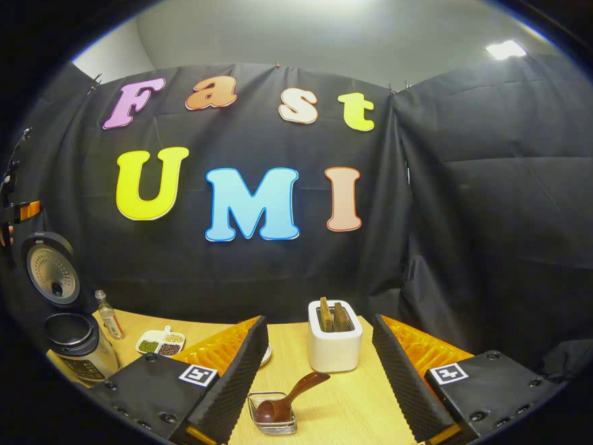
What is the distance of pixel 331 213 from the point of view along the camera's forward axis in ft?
2.860

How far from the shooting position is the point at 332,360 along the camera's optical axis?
409mm

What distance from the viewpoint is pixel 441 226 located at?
0.757m

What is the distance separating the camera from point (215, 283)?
757mm

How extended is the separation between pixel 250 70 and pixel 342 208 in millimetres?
912

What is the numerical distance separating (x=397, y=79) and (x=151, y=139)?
62.08 inches

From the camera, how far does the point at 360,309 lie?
0.882m

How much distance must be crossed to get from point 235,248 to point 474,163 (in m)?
1.004

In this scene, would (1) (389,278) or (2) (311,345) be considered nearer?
(2) (311,345)

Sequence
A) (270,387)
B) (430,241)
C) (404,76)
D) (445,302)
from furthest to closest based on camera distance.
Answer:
(404,76), (430,241), (445,302), (270,387)

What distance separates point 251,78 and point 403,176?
0.928 m

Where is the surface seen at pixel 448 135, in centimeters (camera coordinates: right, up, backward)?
(66.0, 45.0, -71.5)

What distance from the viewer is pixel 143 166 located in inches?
27.08

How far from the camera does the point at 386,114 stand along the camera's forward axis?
3.263ft

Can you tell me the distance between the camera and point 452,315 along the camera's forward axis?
2.058 feet

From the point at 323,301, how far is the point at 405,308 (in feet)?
1.798

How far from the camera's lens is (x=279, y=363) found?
477mm

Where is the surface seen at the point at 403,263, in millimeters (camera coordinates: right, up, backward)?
(486, -216, -893)

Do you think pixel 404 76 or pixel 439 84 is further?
pixel 404 76

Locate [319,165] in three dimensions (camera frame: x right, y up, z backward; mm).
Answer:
(91, 269, -872)

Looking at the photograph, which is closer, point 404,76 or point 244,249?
point 244,249

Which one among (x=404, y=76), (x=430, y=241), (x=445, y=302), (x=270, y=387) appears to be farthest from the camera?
(x=404, y=76)

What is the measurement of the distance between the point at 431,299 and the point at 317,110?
1077mm
